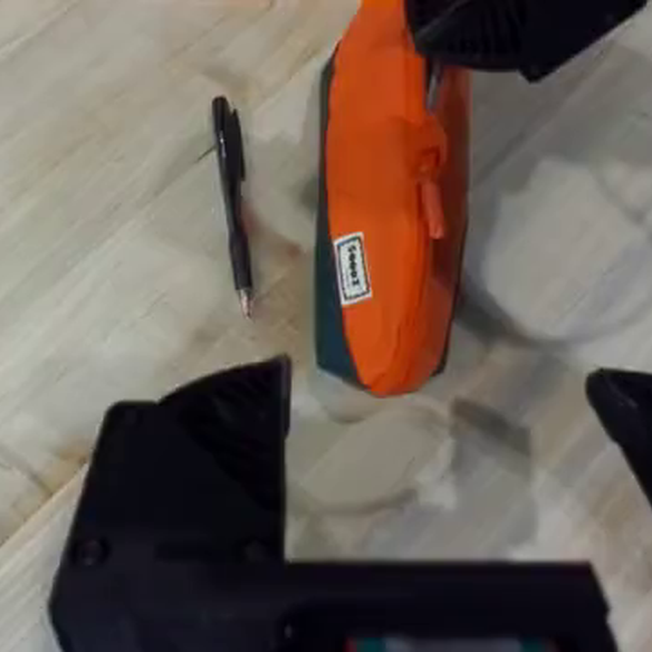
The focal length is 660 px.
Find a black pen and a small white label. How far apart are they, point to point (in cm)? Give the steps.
Black pen: at (229, 129), depth: about 41.2 cm
Small white label: at (348, 245), depth: about 35.7 cm
Offset across the image: about 10.6 cm
Depth offset = 41.2 - 35.7 = 5.5 cm
Total distance = sqrt(offset across the image^2 + depth offset^2) = sqrt(10.6^2 + 5.5^2) = 11.9 cm
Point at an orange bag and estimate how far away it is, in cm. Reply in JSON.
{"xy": [393, 165], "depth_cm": 32.2}
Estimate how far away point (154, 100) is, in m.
0.421
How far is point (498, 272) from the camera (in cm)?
40.8
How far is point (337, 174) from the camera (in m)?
0.365
